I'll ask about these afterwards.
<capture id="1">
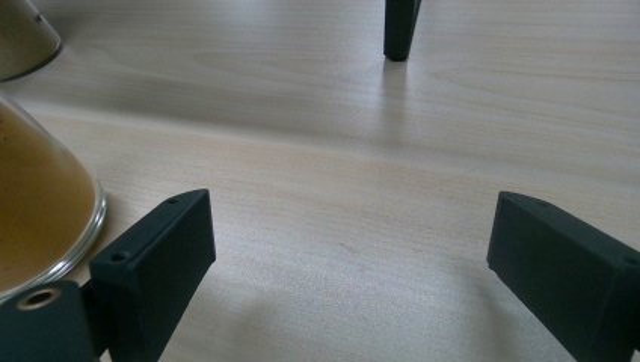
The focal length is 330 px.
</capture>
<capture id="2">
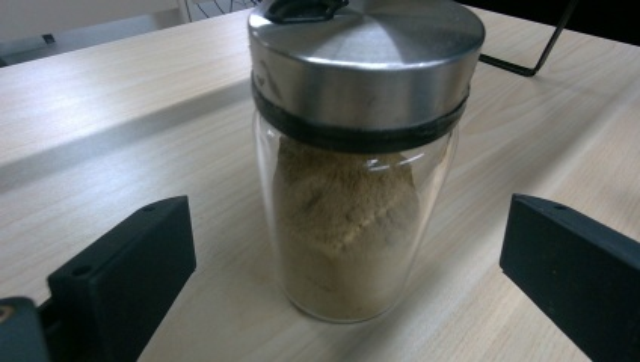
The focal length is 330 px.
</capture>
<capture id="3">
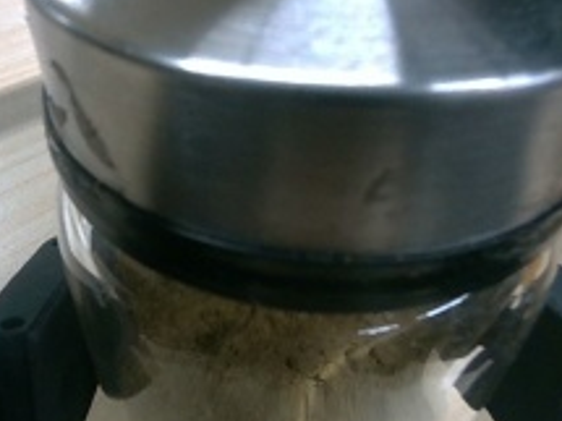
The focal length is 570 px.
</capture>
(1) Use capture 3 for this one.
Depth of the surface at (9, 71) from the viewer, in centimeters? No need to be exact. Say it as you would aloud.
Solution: Thirty-two centimetres
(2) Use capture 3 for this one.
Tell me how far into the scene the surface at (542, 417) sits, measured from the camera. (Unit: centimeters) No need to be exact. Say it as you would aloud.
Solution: Eight centimetres
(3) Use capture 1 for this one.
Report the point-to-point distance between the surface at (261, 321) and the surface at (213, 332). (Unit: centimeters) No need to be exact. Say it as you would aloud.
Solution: Two centimetres
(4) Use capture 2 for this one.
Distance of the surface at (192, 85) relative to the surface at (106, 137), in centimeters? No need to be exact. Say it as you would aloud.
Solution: Eleven centimetres
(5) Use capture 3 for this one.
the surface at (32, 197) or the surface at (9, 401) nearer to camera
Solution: The surface at (9, 401)
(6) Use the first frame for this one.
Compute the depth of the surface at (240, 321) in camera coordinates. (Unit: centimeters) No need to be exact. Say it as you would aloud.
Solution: Fourteen centimetres
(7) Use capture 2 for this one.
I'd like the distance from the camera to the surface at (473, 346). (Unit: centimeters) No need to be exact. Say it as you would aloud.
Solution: Sixteen centimetres
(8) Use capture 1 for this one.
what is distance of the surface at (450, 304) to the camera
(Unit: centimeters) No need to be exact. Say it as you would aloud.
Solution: Thirteen centimetres
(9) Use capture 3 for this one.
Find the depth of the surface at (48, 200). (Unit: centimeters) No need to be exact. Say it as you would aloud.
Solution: Twenty-four centimetres
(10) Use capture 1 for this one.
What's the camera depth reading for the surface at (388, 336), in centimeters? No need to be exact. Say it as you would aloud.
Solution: Thirteen centimetres
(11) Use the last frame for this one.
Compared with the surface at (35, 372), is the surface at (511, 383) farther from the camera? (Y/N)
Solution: Y
